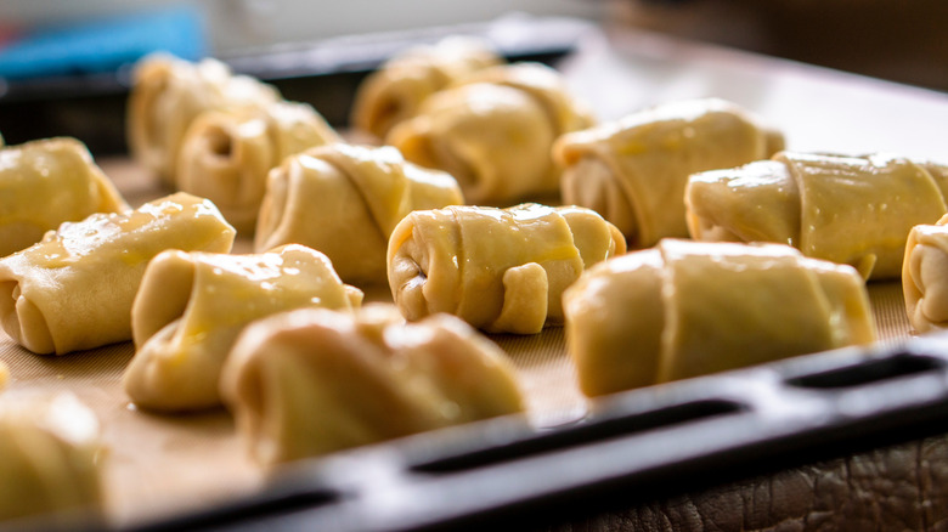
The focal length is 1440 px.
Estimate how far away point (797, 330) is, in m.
0.34
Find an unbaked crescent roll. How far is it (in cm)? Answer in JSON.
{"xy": [706, 312], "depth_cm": 33.4}
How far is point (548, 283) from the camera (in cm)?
42.6
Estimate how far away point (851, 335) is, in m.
0.35
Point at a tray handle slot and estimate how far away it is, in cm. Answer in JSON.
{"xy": [585, 435], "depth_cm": 28.7}
